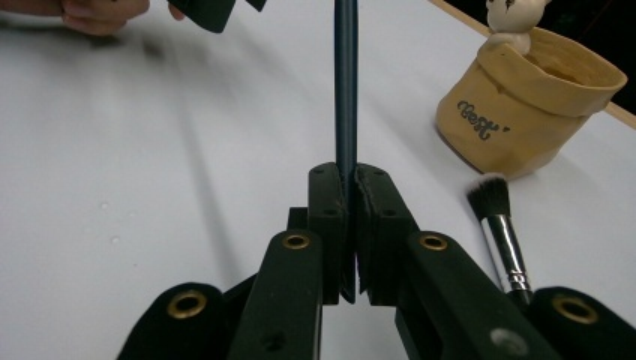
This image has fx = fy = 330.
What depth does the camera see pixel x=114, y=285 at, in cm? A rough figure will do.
14 cm

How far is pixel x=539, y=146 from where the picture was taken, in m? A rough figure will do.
0.20 m

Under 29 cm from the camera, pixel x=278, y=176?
Yes

